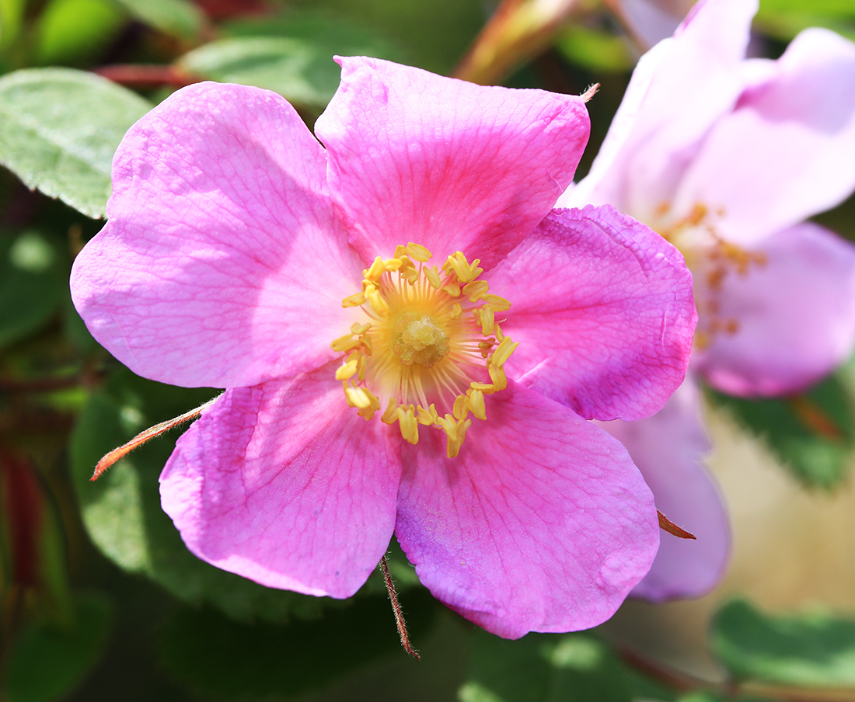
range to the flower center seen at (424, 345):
10.2 cm
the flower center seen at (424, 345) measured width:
1.5 cm
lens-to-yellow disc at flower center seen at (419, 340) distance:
10.2 cm
